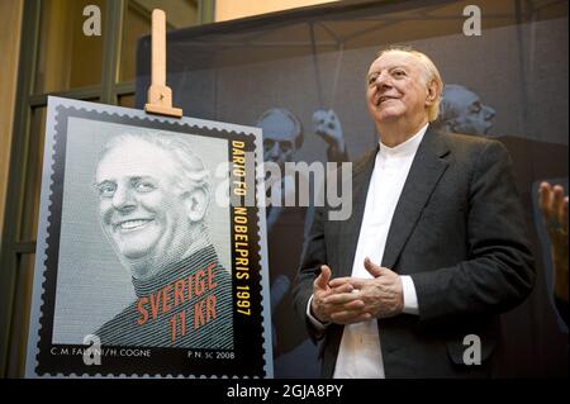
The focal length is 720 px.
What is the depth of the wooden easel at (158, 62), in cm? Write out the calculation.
Edge pixels: (163, 10), (163, 115)
Physical size ≈ 32.5 cm
Apparent size = 115 - 10 = 105 px
Depth = focal length · physical size / apparent size = 720 · 32.5 / 105 = 222.9 cm
